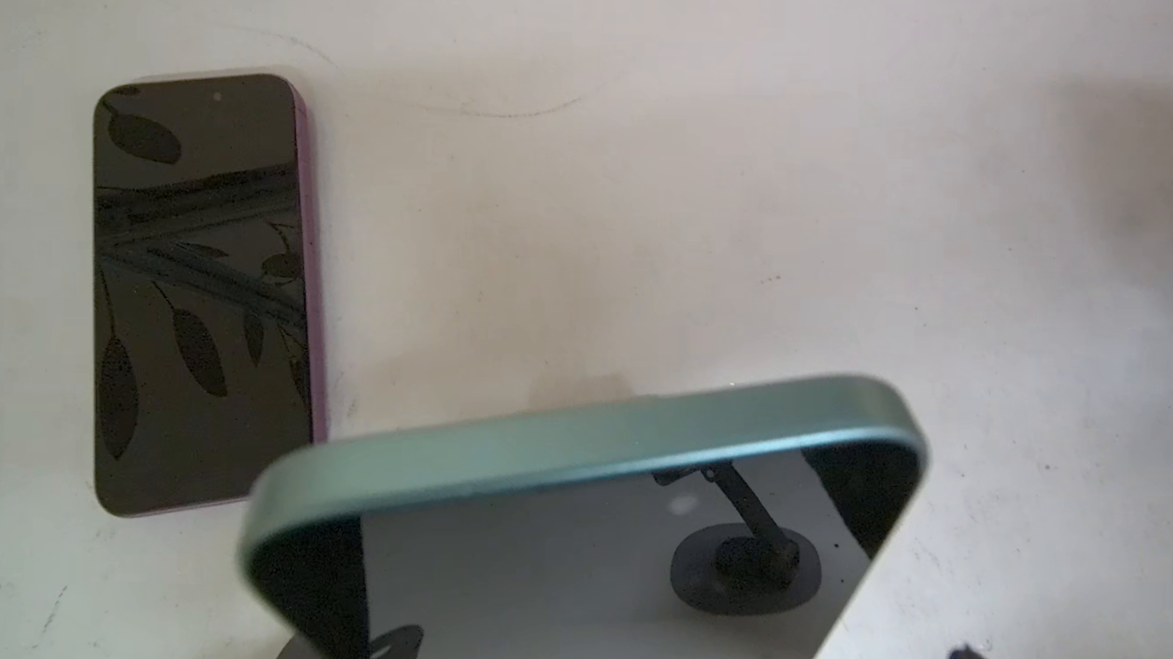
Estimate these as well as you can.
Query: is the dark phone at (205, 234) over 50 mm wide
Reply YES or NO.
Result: YES
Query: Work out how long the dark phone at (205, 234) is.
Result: 14.6 cm
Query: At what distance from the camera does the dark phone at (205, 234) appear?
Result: 21.5 cm
